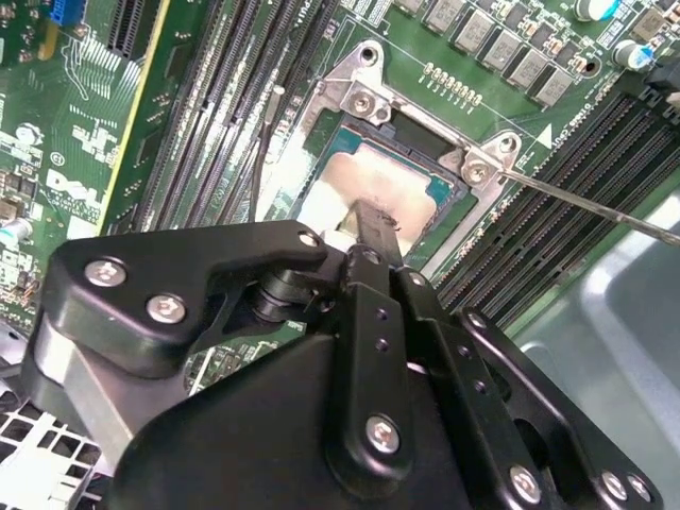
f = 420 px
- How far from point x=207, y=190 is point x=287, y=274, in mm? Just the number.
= 71
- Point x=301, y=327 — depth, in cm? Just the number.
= 19.7
